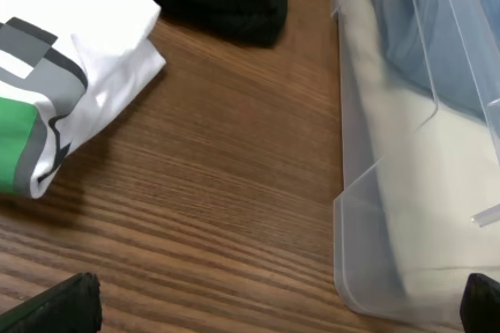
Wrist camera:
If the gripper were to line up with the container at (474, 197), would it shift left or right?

right

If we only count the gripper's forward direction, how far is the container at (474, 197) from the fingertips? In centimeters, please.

6.2

